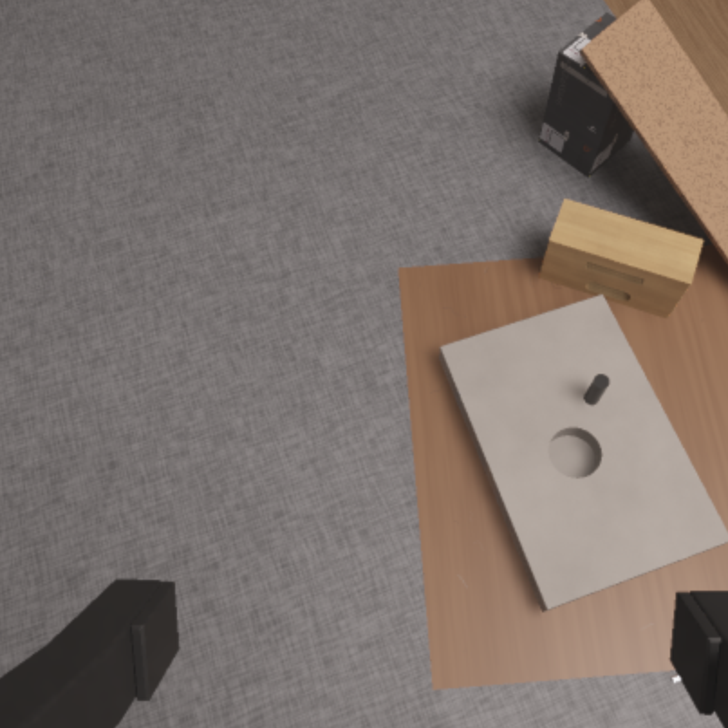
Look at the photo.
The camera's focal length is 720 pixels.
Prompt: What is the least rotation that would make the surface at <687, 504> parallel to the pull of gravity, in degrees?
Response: 90

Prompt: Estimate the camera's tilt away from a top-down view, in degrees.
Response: 25

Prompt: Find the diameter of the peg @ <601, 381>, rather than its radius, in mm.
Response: 10

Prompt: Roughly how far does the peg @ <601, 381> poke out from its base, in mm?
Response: 30

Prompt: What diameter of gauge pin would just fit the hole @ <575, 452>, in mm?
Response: 35

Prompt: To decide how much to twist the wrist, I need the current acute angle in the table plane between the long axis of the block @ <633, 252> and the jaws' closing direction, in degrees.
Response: 20

